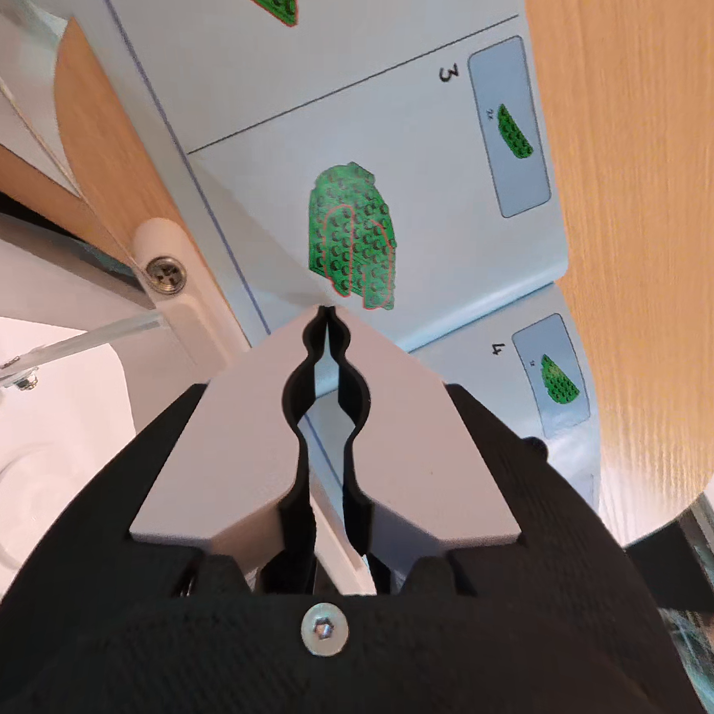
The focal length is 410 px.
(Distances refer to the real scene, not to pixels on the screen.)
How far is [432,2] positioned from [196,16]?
7.0cm

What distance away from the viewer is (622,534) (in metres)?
0.269

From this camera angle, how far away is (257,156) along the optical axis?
122 millimetres

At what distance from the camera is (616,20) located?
5.62 inches

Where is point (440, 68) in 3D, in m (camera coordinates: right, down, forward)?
(0.026, -0.092, 0.130)

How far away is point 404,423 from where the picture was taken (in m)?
0.087

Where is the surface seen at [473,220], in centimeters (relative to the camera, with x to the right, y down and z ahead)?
(4.1, -5.0, 15.1)

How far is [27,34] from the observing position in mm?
256

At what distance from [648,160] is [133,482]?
207 mm

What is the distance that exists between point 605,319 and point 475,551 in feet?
0.543

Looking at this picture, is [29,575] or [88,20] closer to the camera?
[29,575]

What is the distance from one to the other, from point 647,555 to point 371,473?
1.458 meters

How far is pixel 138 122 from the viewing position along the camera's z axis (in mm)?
110

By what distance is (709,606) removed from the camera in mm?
1107

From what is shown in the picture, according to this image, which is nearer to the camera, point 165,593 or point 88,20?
point 165,593

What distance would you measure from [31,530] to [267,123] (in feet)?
0.754

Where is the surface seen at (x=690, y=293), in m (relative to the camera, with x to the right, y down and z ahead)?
(0.154, -0.031, 0.204)

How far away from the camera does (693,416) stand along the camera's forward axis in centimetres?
24.3

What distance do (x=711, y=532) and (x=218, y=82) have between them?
163.50 inches

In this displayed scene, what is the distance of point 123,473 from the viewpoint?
72 mm
